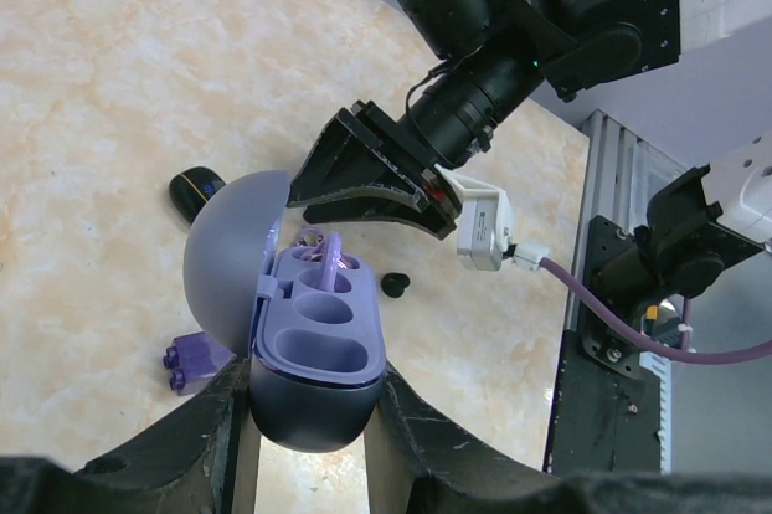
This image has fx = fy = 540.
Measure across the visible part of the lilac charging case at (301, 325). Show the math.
Real span ≈ 6.3 cm
Edge pixels: (222, 188), (361, 429)
Apparent span = sqrt((361 - 222)^2 + (429 - 188)^2) = 278 px
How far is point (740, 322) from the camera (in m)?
0.64
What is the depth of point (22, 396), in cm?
33.0
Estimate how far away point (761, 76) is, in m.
0.64
